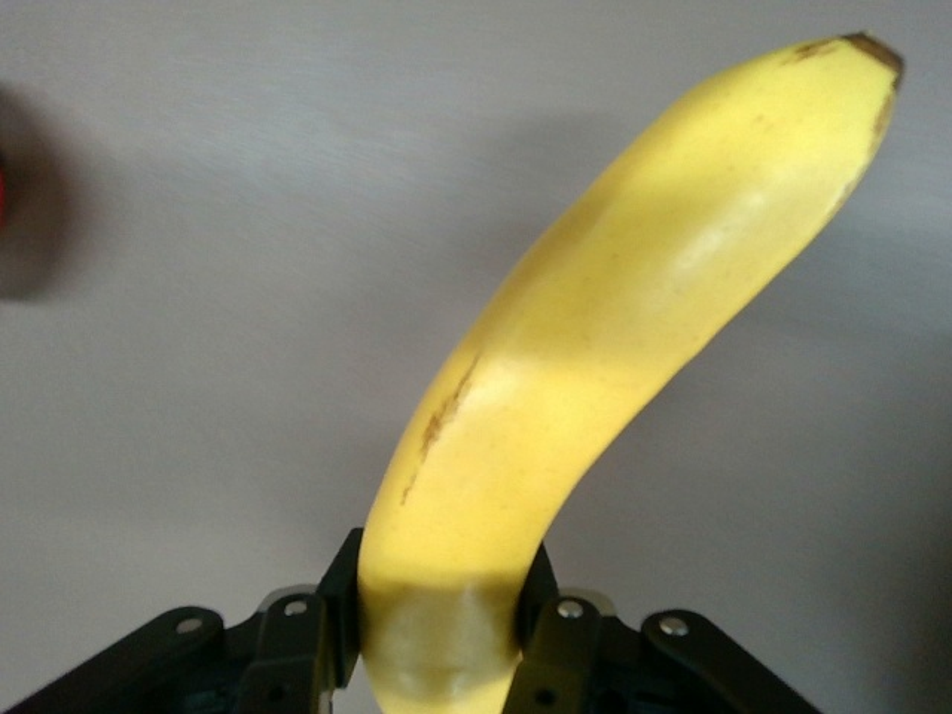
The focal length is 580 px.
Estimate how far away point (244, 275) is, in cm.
21.1
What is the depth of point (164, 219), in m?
0.210
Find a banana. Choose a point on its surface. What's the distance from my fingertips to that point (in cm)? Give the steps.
Where the fingertips would meet: at (444, 581), depth ≈ 16.4 cm
Banana: at (741, 171), depth ≈ 9.8 cm
Ahead = object depth - fingertip depth = 9.8 - 16.4 = -6.6 cm
Right of the fingertips ≈ 5.5 cm
Down from the fingertips ≈ -9.5 cm
Distance = sqrt(ahead^2 + right^2 + down^2) = sqrt((-6.6)^2 + 5.5^2 + (-9.5)^2) = 12.8 cm
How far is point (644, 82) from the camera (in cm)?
17.9
